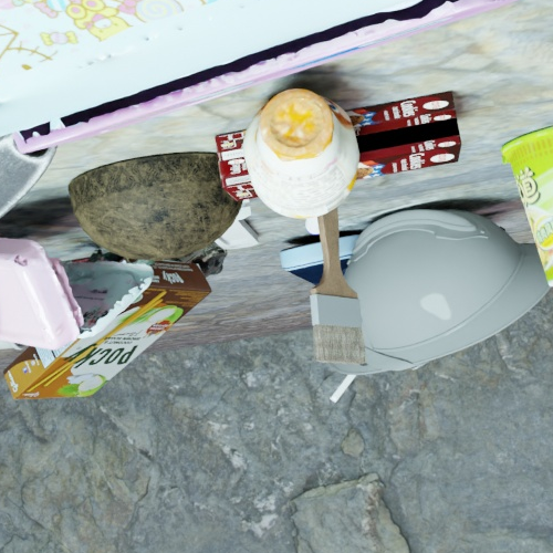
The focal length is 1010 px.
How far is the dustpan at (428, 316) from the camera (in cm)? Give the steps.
Edges: (331, 366), (527, 286)
True size ≈ 24.1 cm
Size in the image = √((527 - 331)² + (366 - 286)²) = 212 px
Distance = focal length × true size / size in the image = 1010 × 24.1 / 212 = 114.8 cm
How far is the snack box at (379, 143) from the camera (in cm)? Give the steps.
Edges: (218, 169), (457, 124)
True size ≈ 14.8 cm
Size in the image = √((457 - 218)² + (169 - 124)²) = 243 px
Distance = focal length × true size / size in the image = 1010 × 14.8 / 243 = 61.5 cm
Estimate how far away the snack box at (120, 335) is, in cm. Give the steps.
Edges: (16, 399), (204, 273)
True size ≈ 21.1 cm
Size in the image = √((204 - 16)² + (399 - 273)²) = 226 px
Distance = focal length × true size / size in the image = 1010 × 21.1 / 226 = 94.3 cm
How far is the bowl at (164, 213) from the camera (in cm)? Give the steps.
Edges: (82, 228), (240, 202)
True size ≈ 10.9 cm
Size in the image = √((240 - 82)² + (228 - 202)²) = 160 px
Distance = focal length × true size / size in the image = 1010 × 10.9 / 160 = 68.8 cm
